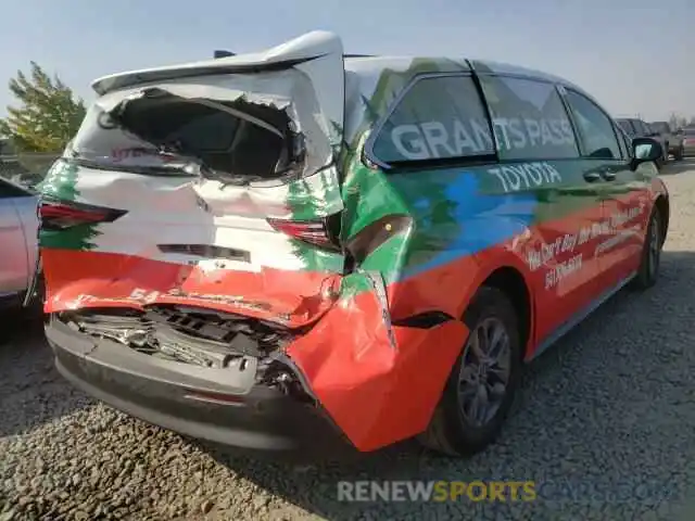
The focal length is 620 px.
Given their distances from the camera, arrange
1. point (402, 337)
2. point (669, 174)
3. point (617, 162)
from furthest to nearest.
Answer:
point (669, 174)
point (617, 162)
point (402, 337)

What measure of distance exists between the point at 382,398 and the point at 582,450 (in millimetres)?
1299

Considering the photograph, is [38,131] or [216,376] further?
[38,131]

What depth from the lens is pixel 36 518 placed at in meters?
2.49

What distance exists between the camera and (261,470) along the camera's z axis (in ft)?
9.14

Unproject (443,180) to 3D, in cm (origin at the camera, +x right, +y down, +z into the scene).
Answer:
(38, -32, 246)

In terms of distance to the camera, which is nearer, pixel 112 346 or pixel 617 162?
pixel 112 346

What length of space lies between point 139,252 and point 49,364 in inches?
76.6

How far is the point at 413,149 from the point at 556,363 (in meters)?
2.05

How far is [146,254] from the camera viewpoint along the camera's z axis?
2633 mm

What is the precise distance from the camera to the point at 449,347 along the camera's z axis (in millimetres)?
2334

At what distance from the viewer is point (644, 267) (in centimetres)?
534

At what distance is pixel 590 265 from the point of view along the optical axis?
3820mm

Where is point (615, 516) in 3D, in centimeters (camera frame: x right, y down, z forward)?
(104, 99, 241)

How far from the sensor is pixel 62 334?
107 inches

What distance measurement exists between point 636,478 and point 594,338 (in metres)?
1.75

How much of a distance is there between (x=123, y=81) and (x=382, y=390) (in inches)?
71.5

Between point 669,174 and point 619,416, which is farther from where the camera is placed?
point 669,174

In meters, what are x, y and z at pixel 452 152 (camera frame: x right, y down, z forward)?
(0.45, -0.47, 2.68)

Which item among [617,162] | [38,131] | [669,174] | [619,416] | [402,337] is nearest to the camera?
[402,337]

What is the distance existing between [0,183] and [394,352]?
3712 mm

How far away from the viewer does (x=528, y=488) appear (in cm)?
260

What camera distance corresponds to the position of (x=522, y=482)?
2646 millimetres
